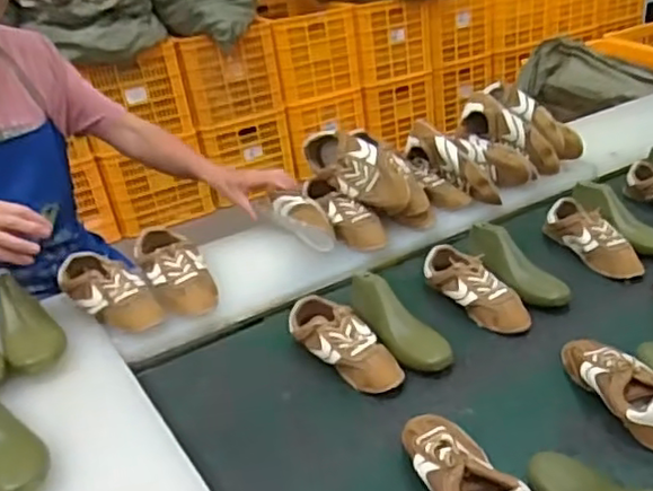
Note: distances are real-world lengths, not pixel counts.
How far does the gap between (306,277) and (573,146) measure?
0.632 meters

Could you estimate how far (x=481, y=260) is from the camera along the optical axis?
45.57 inches

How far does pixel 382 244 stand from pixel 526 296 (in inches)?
11.45

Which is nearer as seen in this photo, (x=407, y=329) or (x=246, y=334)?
(x=407, y=329)

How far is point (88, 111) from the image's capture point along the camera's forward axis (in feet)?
4.942

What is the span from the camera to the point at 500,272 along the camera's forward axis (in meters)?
1.177

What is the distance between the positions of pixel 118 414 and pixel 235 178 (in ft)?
1.772

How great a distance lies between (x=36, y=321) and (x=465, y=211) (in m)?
0.748

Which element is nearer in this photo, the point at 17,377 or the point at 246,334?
the point at 17,377

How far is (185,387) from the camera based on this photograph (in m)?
1.065

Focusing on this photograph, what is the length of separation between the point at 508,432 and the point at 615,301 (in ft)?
1.190

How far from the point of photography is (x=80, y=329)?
1.180 metres

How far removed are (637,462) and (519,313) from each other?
31.9 centimetres

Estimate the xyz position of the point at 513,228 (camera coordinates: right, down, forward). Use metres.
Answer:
(0.382, -0.035, 1.414)

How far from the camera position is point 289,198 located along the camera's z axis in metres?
1.314

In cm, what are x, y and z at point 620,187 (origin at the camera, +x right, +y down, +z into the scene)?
(62.0, -12.3, 143.8)

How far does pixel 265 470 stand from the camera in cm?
88.4

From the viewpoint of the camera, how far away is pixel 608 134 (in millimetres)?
1598

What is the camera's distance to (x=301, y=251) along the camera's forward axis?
51.41 inches

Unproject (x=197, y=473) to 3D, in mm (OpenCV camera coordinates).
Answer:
(-150, 272, 852)
